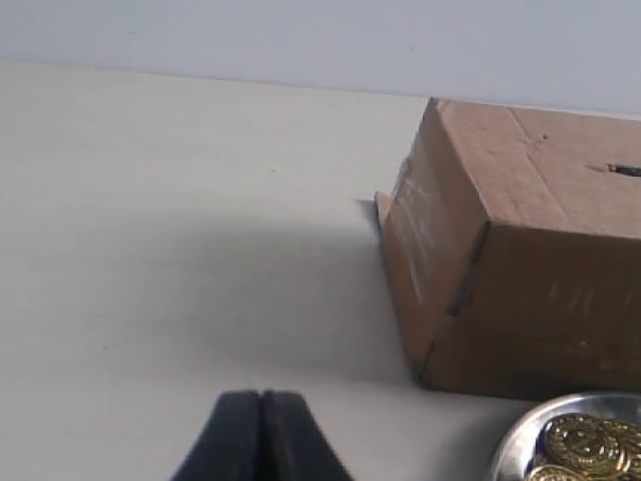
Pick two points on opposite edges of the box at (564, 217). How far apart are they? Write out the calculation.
Physical size ≈ 15.9 cm
Endpoints: (552, 395), (571, 115)
Size in the image = sqrt((571 - 552)^2 + (395 - 115)^2) = 281 px
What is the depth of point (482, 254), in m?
0.323
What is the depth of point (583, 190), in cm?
35.0
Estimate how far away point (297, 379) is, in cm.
37.0
